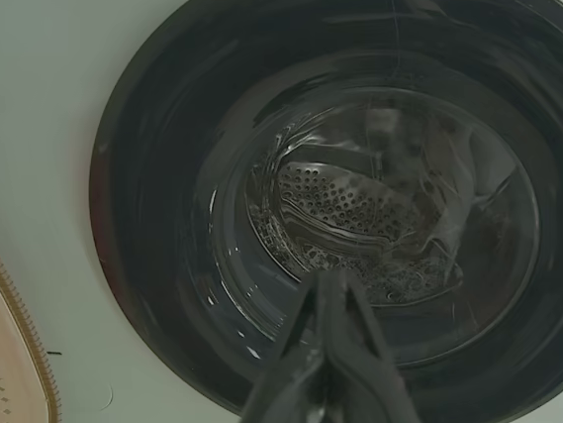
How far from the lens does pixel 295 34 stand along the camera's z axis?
37.5 cm

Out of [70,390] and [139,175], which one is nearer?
[139,175]

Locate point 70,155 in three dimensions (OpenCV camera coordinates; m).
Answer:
(-0.193, -0.050, 0.469)

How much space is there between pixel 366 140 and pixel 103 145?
0.749ft

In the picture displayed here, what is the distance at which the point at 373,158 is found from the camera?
1.516 feet

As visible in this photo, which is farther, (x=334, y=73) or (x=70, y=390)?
(x=70, y=390)

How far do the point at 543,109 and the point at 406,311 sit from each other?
25.3 centimetres

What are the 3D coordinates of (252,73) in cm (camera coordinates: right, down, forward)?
(-2.2, -10.6, 39.8)

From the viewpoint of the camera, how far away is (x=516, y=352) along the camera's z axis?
1.429 ft

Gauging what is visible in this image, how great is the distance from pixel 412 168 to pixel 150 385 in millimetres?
394

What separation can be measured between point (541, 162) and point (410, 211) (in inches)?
5.39

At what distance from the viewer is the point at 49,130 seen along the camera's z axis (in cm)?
46.4

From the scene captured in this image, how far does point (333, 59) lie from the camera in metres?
0.384

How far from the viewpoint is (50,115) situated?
18.07 inches

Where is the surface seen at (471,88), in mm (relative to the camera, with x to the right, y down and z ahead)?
(145, -93, 370)

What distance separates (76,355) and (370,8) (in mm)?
494

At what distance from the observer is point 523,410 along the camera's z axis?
0.450 m

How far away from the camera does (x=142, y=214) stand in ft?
1.455

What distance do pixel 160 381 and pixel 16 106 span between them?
12.86 inches

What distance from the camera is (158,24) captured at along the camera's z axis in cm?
40.8

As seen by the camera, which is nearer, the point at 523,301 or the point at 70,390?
the point at 523,301
